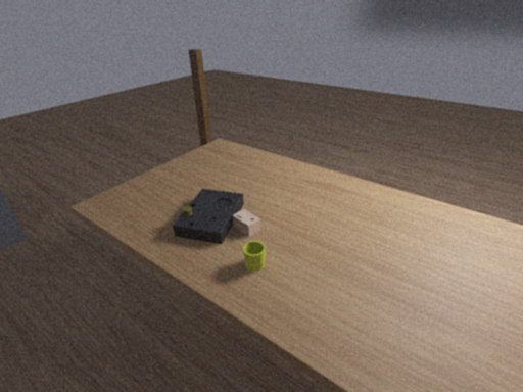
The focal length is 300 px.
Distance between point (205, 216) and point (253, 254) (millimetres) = 183 mm
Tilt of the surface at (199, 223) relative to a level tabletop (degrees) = 1°
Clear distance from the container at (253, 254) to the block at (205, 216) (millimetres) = 89 mm
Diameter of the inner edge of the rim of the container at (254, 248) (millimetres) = 45 mm
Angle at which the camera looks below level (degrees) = 33°
